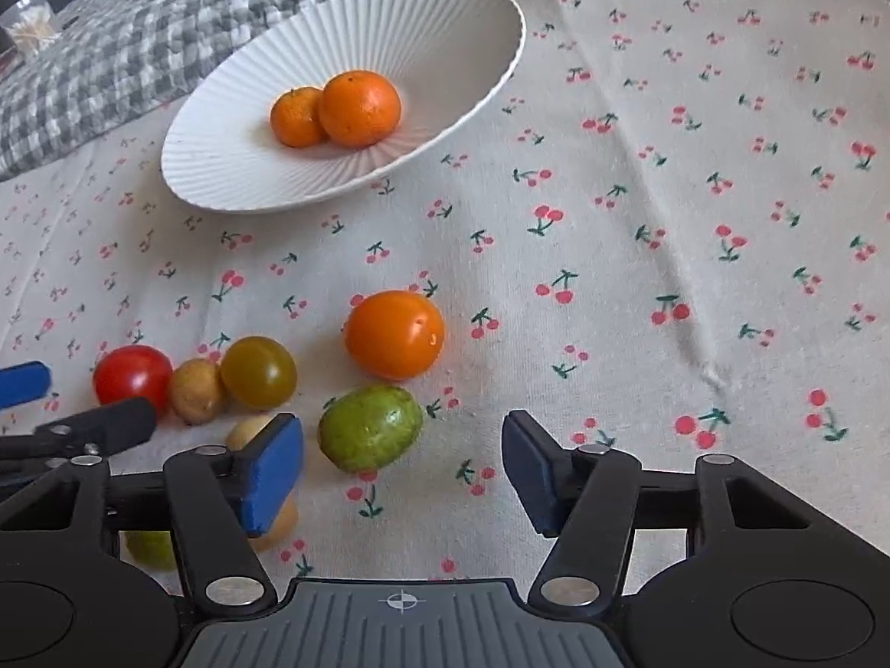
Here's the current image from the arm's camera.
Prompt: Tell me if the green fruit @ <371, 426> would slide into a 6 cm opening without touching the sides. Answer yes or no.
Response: yes

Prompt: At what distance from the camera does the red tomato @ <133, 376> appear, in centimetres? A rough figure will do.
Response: 22 cm

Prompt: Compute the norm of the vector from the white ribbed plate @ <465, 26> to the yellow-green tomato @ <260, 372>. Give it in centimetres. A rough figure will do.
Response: 22 cm

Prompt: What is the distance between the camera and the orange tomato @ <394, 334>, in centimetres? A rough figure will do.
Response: 20 cm

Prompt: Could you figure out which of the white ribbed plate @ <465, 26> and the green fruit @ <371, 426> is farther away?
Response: the white ribbed plate

